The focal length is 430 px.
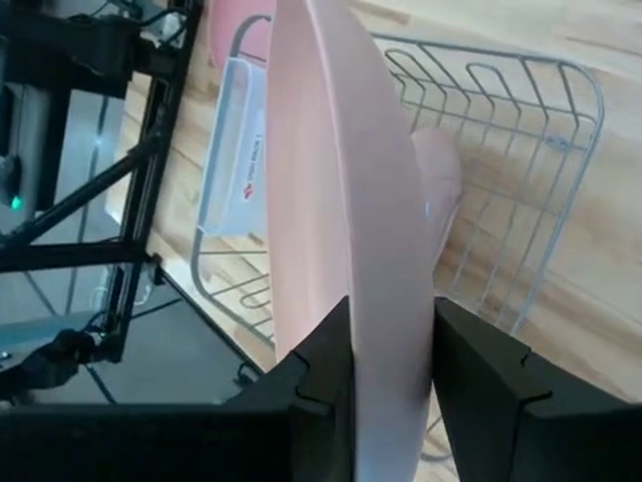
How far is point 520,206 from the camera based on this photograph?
0.42m

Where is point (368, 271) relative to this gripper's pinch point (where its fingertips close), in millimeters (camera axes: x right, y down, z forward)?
(-12, -14, -33)

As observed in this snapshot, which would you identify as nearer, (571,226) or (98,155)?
(571,226)

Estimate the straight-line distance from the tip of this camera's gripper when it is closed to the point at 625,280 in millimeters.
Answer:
356

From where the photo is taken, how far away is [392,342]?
77mm

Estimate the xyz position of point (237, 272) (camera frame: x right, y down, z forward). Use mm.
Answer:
(-133, 51, 719)

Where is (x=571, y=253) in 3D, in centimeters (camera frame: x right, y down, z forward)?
(23.7, 1.2, 38.9)

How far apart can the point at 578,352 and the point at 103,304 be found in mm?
946

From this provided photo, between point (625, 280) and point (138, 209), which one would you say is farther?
point (138, 209)

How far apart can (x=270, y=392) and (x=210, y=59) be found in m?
0.77

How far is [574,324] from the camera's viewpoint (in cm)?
39.0

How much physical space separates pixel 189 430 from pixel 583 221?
431 millimetres

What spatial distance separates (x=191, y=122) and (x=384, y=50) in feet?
1.31

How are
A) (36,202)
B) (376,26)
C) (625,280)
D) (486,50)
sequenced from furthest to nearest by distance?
(36,202), (376,26), (486,50), (625,280)

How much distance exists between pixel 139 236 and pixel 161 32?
1.253ft

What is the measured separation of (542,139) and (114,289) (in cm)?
89.3

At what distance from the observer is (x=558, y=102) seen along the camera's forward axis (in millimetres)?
392

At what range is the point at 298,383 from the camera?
6.4 centimetres

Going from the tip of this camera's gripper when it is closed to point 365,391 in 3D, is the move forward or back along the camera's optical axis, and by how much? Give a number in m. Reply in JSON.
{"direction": "back", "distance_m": 0.032}

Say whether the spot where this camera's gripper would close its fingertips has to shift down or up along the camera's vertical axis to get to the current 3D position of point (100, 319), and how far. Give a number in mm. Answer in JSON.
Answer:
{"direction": "down", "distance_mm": 154}

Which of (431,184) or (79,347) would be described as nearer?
(431,184)

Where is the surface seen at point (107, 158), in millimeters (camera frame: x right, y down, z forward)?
(-1309, -508, 2799)

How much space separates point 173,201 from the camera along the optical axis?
0.83m

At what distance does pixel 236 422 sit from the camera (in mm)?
36

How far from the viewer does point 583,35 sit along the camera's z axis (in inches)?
14.77

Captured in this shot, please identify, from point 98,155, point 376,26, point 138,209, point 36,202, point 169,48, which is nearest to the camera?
point 376,26

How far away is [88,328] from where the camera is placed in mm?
984
